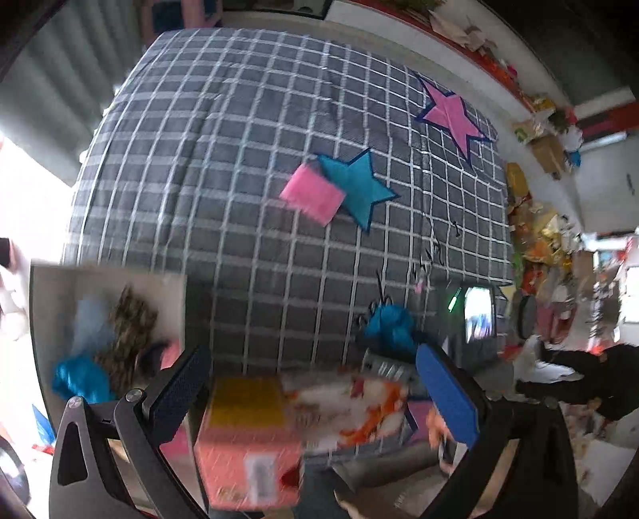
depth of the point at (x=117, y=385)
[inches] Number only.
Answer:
6.9
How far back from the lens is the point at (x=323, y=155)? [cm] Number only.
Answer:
30.9
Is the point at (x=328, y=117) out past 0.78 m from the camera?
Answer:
no
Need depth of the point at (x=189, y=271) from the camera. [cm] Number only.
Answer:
26.0
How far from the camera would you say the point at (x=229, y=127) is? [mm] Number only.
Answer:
274
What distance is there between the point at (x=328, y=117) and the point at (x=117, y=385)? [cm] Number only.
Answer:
43.8
